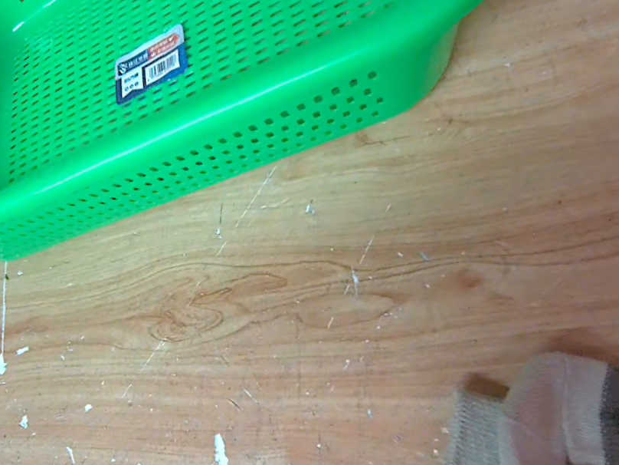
Work out which of the wooden table near (507, 193) and pixel (105, 225) is closer to the camera. Reply in plain English. Answer: The wooden table near (507, 193) is the nearer one.
How far is pixel (525, 121) away from the wooden table near (507, 193)? Reply in plain English. Answer: I'd say 3.2 centimeters.
I'd like to know the distance between pixel (338, 447) and pixel (105, 225). Reply in plain English. Answer: Roughly 18.9 centimeters.
Between pixel (221, 45) and pixel (247, 435), which is further from where the shot was taken? Reply in plain English. Answer: Looks like pixel (221, 45).
How far back from the lens is pixel (375, 173)? Reply in plain English. Answer: Pixel (375, 173) sits about 27.0 centimeters away.
Estimate the camera's range to pixel (397, 51). Reply in plain English. Answer: 17.9 centimeters, roughly.
